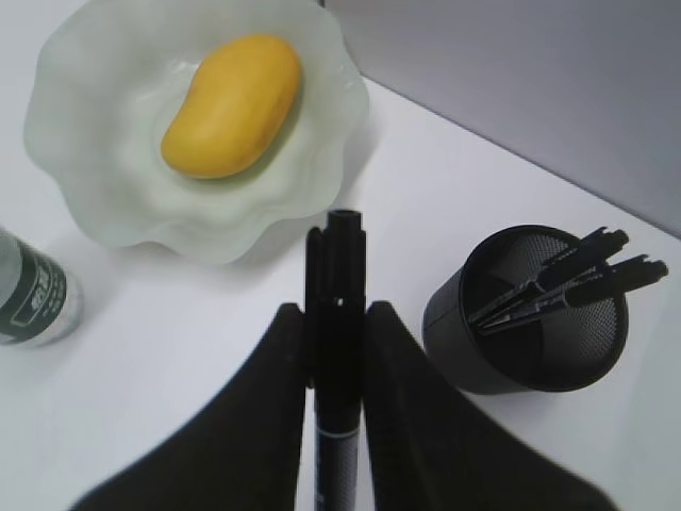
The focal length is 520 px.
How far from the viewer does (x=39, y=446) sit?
1.039 feet

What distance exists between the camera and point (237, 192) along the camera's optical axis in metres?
0.383

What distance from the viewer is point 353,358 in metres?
0.112

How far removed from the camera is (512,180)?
39.1cm

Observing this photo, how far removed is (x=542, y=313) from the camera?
0.920 ft

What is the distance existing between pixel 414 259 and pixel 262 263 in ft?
0.351

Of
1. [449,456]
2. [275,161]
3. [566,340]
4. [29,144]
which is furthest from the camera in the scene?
[275,161]

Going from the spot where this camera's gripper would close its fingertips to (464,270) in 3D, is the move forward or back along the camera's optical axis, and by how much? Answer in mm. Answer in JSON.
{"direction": "forward", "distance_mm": 144}

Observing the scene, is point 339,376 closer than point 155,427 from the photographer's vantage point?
Yes

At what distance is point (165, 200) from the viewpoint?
37.6cm

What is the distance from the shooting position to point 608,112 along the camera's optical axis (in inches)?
12.48

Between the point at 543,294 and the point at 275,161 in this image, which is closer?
the point at 543,294

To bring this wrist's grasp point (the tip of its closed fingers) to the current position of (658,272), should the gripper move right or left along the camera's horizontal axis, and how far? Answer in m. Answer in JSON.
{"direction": "right", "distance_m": 0.133}

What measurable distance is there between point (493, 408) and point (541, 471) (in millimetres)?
291

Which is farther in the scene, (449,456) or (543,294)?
(543,294)

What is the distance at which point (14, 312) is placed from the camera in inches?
11.19

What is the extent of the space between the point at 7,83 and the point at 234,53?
0.195 metres

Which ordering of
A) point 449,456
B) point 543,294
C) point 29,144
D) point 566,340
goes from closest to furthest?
point 449,456, point 543,294, point 566,340, point 29,144

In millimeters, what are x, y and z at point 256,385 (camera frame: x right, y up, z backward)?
(-14, -24, -84)

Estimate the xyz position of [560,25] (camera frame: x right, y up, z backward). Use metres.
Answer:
(0.117, 0.114, -0.284)

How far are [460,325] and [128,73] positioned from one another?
12.03 inches

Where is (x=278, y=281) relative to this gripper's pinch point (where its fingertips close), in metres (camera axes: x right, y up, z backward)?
(-0.044, -0.006, -0.241)

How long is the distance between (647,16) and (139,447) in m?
0.358

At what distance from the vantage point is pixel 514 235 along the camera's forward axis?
281 mm

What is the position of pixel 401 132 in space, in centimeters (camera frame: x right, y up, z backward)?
(4.6, 8.1, -40.7)

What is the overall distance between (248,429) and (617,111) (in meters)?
0.314

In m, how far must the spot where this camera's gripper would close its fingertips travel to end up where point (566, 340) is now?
0.233
